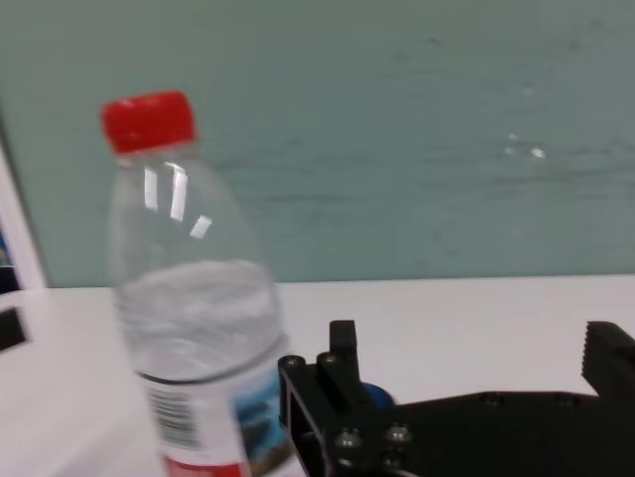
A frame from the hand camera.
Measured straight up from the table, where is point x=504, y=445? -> Its height is 16.6 cm.
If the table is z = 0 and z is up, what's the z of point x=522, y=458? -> It's 16.5 cm up.
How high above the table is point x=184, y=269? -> Its height is 17.3 cm.
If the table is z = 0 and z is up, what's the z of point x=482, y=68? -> It's 21.6 cm up.
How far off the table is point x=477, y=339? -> It's 0.0 cm up.
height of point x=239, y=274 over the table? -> Its height is 16.7 cm.
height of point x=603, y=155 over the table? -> Its height is 12.1 cm.
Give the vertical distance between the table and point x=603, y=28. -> It's 23.4 cm up.
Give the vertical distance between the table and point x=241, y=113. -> Its height is 20.5 cm.
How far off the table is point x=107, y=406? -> It's 0.0 cm up.
